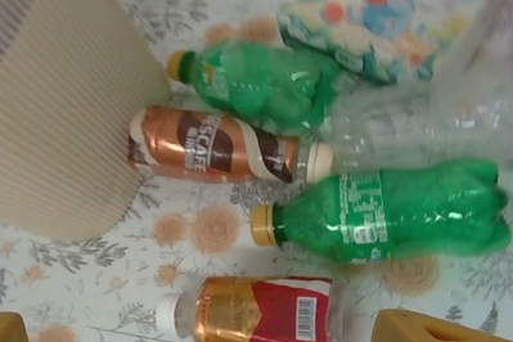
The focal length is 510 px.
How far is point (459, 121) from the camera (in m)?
0.324
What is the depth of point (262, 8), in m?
0.495
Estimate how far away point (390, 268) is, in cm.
35.0
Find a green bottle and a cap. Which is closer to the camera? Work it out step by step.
Green bottle: at (385, 215), depth ≈ 30.9 cm
Cap: at (262, 230), depth ≈ 35.2 cm
Compare the depths: 30.9 < 35.2
Answer: green bottle
